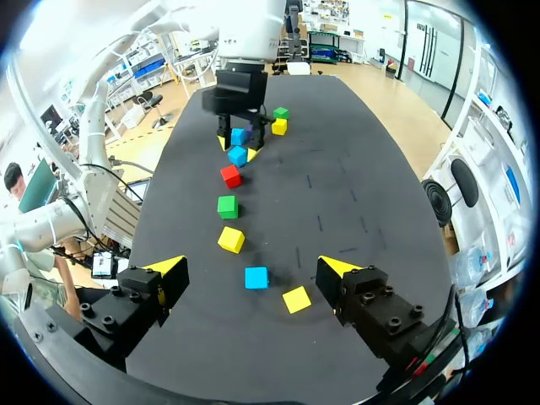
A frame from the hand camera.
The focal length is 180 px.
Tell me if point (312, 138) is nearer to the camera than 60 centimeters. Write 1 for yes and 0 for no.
1

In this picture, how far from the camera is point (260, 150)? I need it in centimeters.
Its depth is about 40.7 centimeters.

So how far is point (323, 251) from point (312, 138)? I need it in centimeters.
Somewhere around 27.6 centimeters.

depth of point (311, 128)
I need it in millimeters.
Its depth is about 435 millimeters.

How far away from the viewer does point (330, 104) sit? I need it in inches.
Approximately 19.7 inches.

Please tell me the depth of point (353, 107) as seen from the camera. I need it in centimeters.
It's 48.6 centimeters away.

